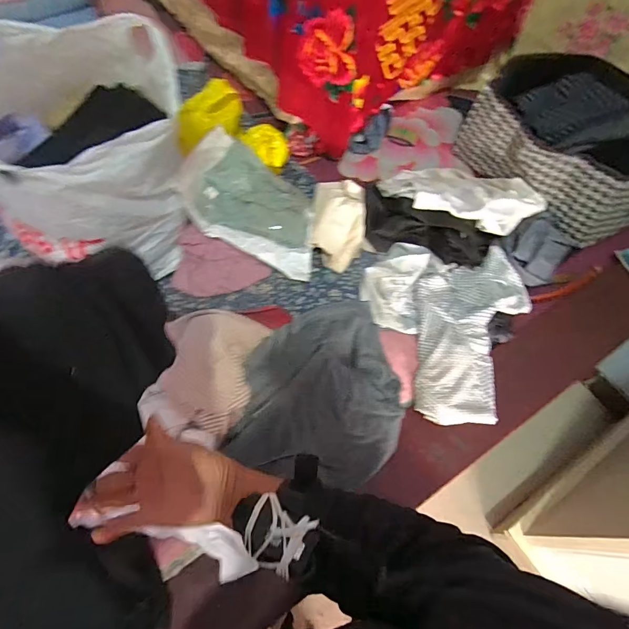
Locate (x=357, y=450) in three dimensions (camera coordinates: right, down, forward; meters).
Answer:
(0.067, 0.211, 0.594)

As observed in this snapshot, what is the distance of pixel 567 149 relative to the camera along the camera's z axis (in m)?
0.86

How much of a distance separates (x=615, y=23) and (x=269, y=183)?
89.0 cm

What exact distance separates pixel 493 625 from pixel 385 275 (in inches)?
22.50

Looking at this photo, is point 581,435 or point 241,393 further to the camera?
point 581,435

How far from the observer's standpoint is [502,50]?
3.607ft

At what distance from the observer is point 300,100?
35.79 inches

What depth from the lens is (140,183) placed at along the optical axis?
1.847 feet

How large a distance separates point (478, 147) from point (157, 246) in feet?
2.58

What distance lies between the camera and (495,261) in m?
0.79

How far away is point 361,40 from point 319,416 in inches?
30.98

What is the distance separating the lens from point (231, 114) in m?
0.88

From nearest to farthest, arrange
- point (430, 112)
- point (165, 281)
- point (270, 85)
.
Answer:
point (165, 281) < point (270, 85) < point (430, 112)

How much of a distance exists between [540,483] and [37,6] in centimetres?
207.5

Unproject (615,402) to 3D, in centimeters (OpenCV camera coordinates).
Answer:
(107.6, 31.5, 137.5)

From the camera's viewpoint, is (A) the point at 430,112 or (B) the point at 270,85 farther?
(A) the point at 430,112

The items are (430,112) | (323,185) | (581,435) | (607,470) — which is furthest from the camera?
(607,470)

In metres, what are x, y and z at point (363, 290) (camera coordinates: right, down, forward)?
(0.094, -0.046, 0.734)

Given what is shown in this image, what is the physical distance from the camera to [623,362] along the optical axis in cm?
134.0

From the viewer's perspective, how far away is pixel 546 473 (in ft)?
4.22

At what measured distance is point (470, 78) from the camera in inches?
43.61

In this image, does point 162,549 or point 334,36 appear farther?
point 334,36

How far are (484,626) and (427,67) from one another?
1.13 meters
